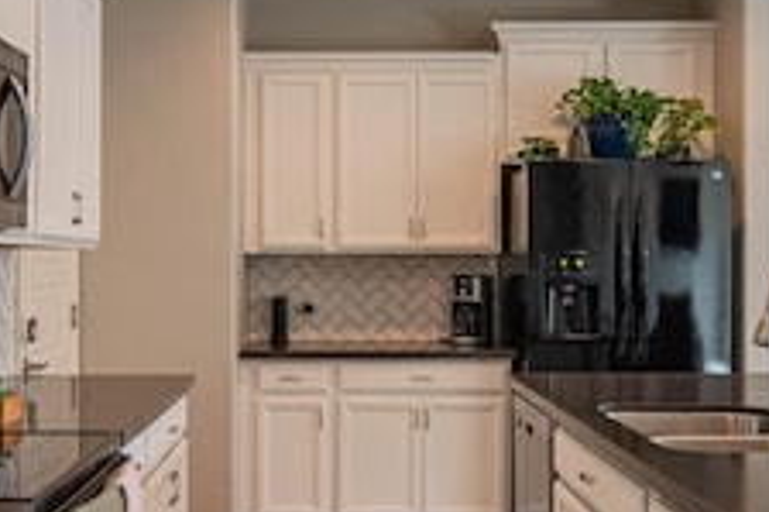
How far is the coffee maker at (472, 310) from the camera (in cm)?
541.4
